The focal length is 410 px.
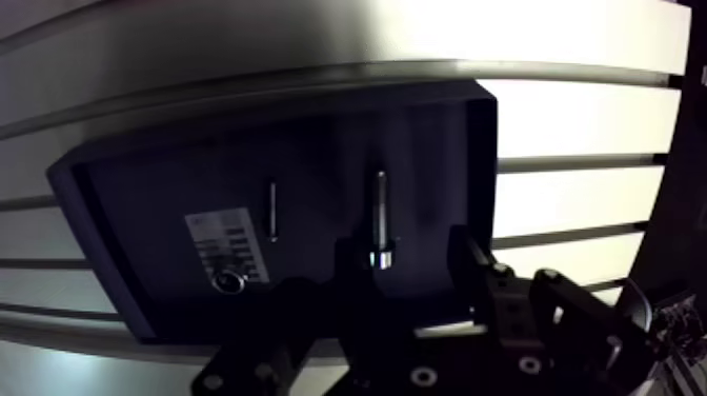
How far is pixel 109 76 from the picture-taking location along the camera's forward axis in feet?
0.554

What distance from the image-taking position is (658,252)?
140.1 cm

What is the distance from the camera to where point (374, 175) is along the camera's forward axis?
19.0 centimetres

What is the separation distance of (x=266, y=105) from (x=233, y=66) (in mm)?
24

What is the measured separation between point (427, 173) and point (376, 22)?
0.244ft

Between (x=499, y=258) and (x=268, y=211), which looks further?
(x=499, y=258)

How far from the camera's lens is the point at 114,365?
265 millimetres

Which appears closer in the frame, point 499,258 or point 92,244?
point 92,244

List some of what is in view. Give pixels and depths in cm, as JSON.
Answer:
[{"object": "bolt", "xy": [381, 211], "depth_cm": 19.1}, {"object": "black tray", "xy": [147, 200], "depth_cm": 19.8}]

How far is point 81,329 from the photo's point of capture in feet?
0.873

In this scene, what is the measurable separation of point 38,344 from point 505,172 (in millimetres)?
382

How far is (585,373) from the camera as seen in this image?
0.085 meters

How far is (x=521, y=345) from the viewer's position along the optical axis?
0.288 ft

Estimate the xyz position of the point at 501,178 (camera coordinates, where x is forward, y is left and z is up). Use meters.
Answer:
(0.199, -0.085, 0.012)

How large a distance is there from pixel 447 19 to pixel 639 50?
4.39 inches

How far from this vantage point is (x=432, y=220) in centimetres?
20.3

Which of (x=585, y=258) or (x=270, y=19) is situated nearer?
(x=270, y=19)

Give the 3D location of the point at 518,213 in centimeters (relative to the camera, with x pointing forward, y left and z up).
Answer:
(21.0, -10.0, -0.6)
